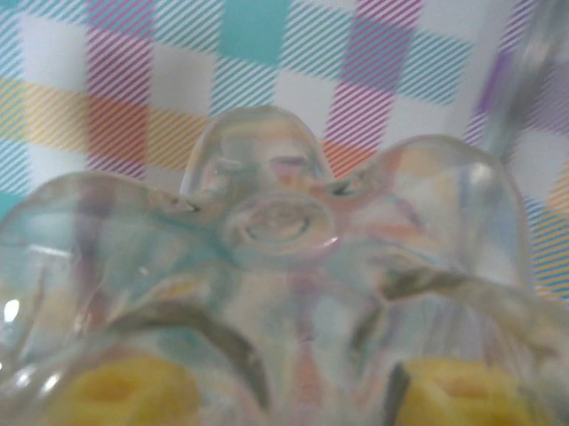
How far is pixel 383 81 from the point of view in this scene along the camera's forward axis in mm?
508

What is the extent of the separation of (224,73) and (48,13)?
0.801ft

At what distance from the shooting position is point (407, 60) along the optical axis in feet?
1.640

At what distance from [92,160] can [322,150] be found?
1.160ft

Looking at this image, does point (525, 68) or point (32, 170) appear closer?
point (525, 68)

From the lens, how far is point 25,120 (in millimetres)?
509

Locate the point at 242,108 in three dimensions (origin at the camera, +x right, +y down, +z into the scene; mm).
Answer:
(-56, -156, 514)

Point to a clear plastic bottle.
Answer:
(276, 265)

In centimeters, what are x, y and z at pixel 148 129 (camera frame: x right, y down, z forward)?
(-19.6, -12.7, 51.9)

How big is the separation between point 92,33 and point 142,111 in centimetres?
11.8

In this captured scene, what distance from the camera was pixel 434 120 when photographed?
52.9 centimetres

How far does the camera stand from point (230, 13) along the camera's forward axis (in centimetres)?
47.4

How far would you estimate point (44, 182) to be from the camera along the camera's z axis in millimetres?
512

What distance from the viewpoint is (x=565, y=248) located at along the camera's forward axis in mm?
404

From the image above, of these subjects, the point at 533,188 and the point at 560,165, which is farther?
the point at 533,188

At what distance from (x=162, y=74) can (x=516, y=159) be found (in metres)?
0.523

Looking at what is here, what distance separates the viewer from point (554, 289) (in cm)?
40.9

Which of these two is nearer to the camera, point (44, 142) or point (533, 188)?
point (533, 188)
